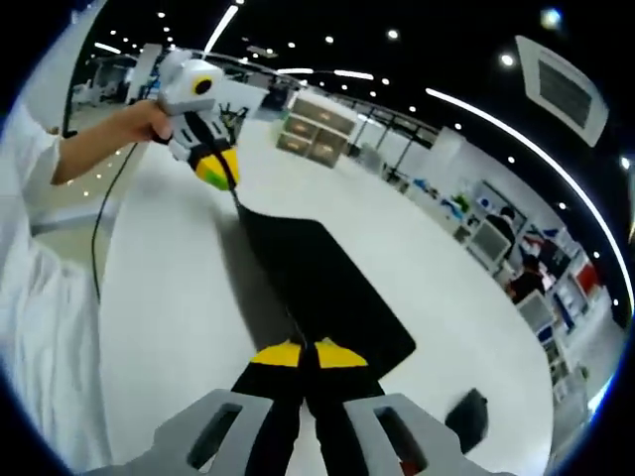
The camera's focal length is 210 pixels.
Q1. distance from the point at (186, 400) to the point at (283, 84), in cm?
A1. roughly 748.6 cm

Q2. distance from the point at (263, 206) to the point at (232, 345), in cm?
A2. roughly 23.5 cm

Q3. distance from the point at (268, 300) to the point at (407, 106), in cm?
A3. roughly 626.3 cm

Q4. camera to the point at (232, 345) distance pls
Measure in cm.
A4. roughly 14.1 cm

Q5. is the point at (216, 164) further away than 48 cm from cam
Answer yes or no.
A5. no

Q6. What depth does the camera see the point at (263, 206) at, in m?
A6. roughly 0.329 m

